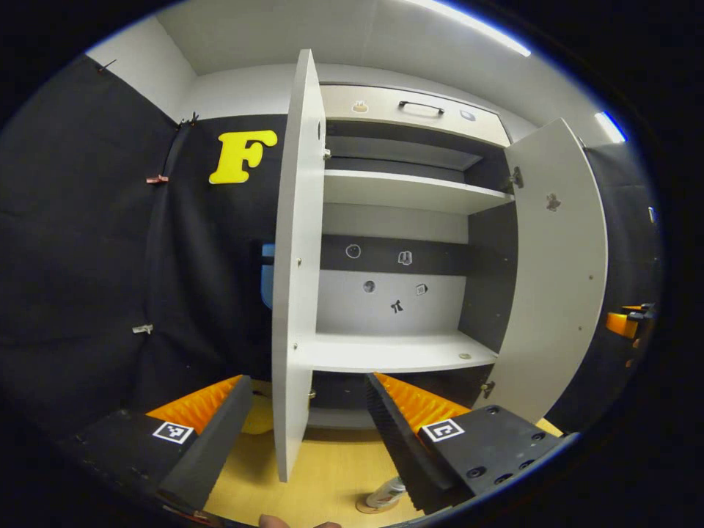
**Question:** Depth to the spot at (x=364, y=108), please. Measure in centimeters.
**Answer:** 43.3 centimeters

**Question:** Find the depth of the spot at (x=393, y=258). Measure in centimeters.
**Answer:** 71.9 centimeters

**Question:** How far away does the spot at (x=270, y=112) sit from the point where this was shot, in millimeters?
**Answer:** 862 millimeters

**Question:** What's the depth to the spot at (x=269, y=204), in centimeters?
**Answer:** 88.2 centimeters

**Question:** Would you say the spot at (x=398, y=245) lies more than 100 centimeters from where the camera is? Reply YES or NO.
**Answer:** NO

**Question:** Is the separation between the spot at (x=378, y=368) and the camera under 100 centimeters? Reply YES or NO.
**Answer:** YES

